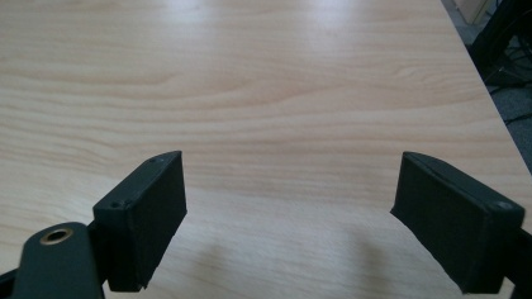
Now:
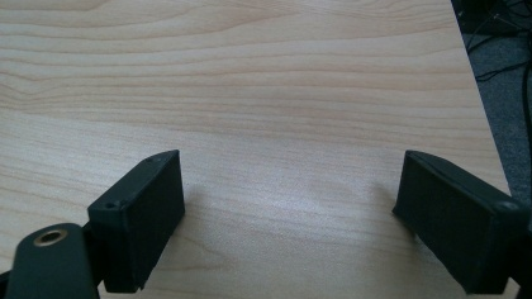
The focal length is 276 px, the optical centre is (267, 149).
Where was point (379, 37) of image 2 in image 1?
[419, 108]
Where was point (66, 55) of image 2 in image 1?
[141, 123]
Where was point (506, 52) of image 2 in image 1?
[516, 102]
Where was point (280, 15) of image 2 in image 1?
[327, 88]
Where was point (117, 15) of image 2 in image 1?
[183, 88]
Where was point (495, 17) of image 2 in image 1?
[501, 69]
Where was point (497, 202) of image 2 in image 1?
on the gripper
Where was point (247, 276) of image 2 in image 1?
out of view
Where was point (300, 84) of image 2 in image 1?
[354, 152]
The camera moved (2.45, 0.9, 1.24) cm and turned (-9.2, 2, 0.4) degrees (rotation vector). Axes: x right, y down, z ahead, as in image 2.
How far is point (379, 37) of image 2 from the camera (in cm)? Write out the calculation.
Same point in image 1: (419, 108)
Lens distortion: small
With the camera's turn undone = (419, 108) rotated by (9.2, -2, -0.4) degrees = (412, 61)
Disparity in x = 412 - 379 = 33 px
Pixels from centre = 412 - 267 = 145 px
Depth = (focal length * move right - pixels from centre * move ahead) / disparity = (276 * 2.45 - 145 * 1.24) / 33 = (676.2 - 179.8) / 33 = 496.4 / 33 = 15.0 cm
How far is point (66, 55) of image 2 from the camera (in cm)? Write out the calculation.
Same point in image 1: (141, 123)
Lens distortion: small
With the camera's turn undone = (141, 123) rotated by (9.2, -2, -0.4) degrees = (125, 77)
Disparity in x = 125 - 66 = 59 px
Pixels from centre = 125 - 267 = -142 px
Depth = (focal length * move right - pixels from centre * move ahead) / disparity = (276 * 2.45 - (-142) * 1.24) / 59 = (676.2 - (-176.08)) / 59 = 852.28 / 59 = 14.4 cm
